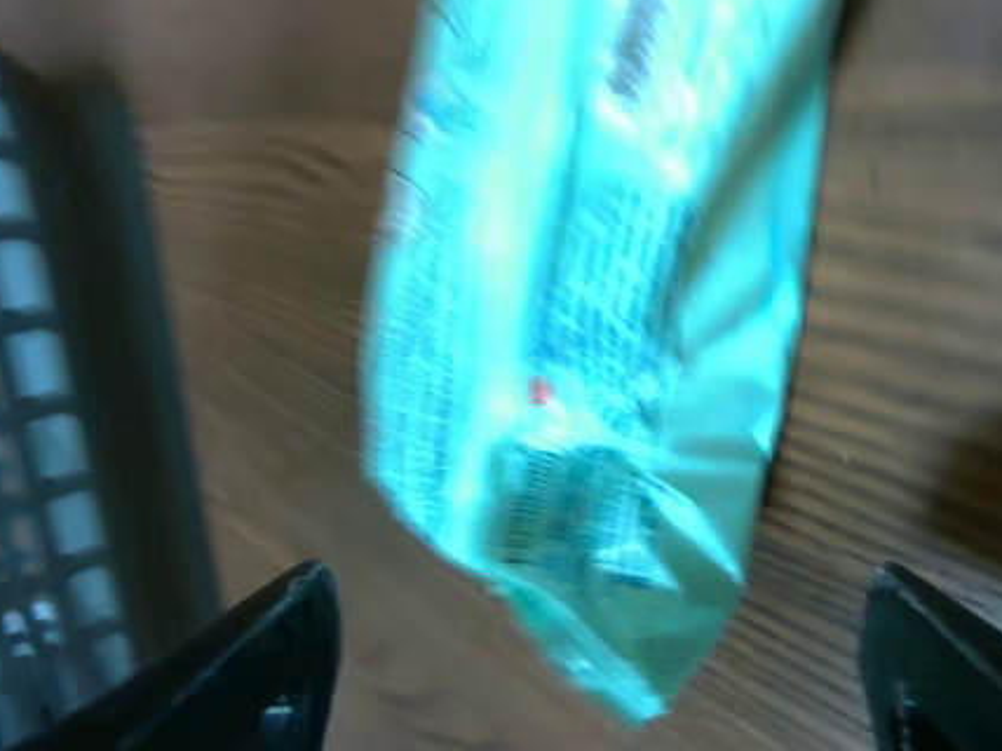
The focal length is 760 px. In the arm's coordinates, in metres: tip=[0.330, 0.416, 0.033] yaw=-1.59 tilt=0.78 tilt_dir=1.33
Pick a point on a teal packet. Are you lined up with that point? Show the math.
Teal packet: at (590, 285)
Going straight down, the gripper lands at: (713, 529)
Offset right in the image ≈ -0.017 m
Offset up in the image ≈ 0.035 m
Image right, in the arm's axes = (cos(yaw), sin(yaw)) = (cos(-1.59), sin(-1.59)) = (-0.019, -1.000)
Image up, in the arm's axes = (-sin(yaw), cos(yaw)) = (1.000, -0.019)
Move = offset right × image right + offset up × image up = -0.017 × (-0.019, -1.000) + 0.035 × (1.000, -0.019) = (0.035, 0.016) m
New position = tip + move = (0.330, 0.416) + (0.035, 0.016) = (0.365, 0.432) m
Length of the move = √(0.035² + 0.016²) = 0.038 m
Lined up (within 0.02 m)? 0.038 ≥ 0.02, so no
